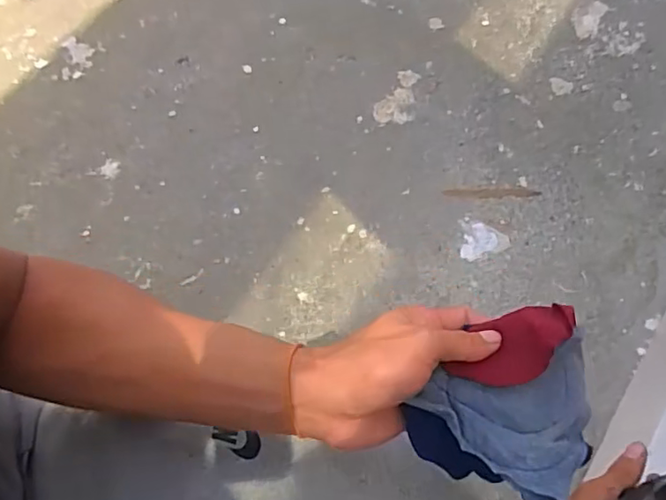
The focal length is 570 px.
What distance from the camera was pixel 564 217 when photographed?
0.834 metres

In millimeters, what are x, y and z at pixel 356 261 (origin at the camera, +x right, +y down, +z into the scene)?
(36, 17, 834)

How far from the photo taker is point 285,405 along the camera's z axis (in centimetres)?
32.6

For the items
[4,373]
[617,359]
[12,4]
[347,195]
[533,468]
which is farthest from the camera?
[12,4]

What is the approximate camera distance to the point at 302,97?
962 millimetres

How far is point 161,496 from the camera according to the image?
0.383 meters

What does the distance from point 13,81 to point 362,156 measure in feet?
2.031

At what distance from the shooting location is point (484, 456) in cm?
33.4

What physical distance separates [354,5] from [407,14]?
0.315ft

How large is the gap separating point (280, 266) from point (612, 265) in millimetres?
478

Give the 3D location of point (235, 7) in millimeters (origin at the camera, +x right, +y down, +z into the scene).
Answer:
(-171, -429, 1047)

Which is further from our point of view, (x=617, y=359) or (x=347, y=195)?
(x=347, y=195)

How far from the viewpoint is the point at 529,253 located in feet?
2.679

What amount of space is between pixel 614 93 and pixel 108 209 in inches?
32.45

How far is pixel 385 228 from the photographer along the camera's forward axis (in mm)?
851

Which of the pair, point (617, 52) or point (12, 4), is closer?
point (617, 52)

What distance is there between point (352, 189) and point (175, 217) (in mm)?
270

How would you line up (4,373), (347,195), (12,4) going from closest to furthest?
(4,373)
(347,195)
(12,4)

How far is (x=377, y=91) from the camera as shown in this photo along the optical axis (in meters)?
0.955

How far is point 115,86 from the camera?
1.000m

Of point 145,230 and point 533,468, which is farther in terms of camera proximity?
point 145,230

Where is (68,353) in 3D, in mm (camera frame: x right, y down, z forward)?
(-155, 61, 346)

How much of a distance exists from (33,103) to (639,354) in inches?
40.61
